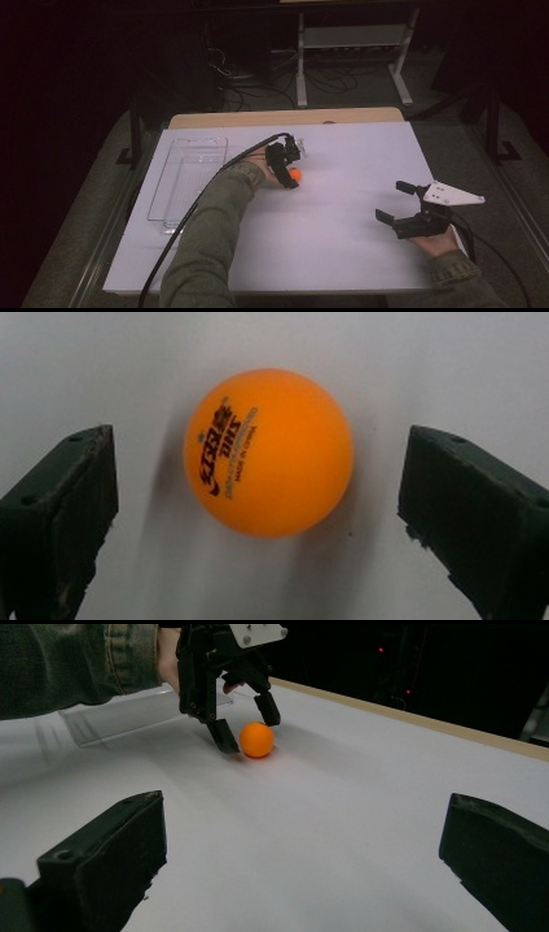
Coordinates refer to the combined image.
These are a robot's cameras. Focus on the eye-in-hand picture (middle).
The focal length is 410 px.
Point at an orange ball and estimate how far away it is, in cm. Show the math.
Location: (269, 453)
Endpoints: (208, 392), (328, 512)
Apparent span = √((328 − 208)² + (512 − 392)²) = 170 px
Actual span ≈ 3.5 cm
Distance from the camera = focal length × actual span ÷ apparent span = 410 × 3.5 ÷ 170 = 8.4 cm
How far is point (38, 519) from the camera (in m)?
0.062
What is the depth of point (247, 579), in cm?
12.6
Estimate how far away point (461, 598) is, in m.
0.118
